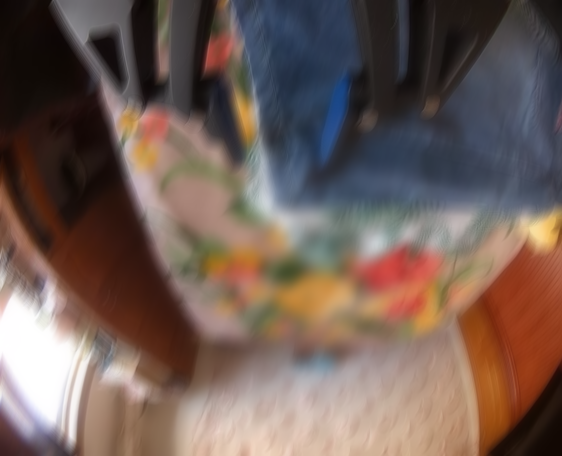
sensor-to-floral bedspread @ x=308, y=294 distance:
68.4 cm
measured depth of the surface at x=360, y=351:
140.4 cm
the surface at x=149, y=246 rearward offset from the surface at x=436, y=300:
39.8 cm
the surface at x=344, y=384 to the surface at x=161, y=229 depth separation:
68.3 cm
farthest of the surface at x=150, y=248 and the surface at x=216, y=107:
the surface at x=150, y=248
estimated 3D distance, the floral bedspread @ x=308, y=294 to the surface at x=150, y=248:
96.1 cm
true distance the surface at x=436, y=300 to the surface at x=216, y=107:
100.0 cm
